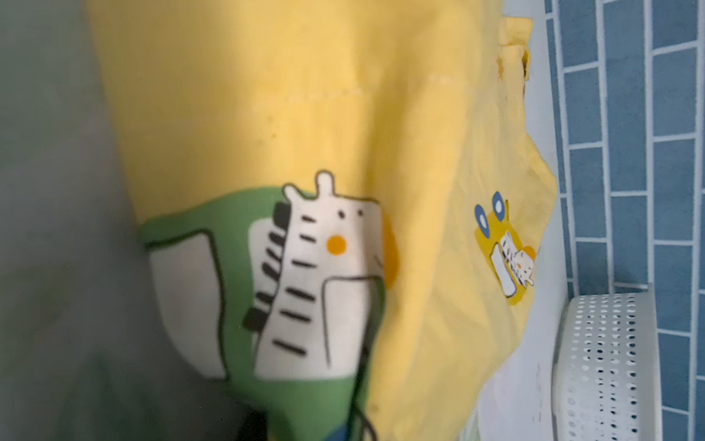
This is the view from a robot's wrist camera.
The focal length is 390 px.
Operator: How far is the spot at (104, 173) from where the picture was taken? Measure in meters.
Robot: 0.065 m
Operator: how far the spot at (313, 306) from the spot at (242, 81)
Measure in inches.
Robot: 1.6 in
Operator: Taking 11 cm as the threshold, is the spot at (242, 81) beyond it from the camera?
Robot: nope
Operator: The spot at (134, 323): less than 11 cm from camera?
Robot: yep
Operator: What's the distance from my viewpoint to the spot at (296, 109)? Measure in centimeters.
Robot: 7.6 cm
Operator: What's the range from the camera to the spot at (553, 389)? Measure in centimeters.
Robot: 48.2 cm
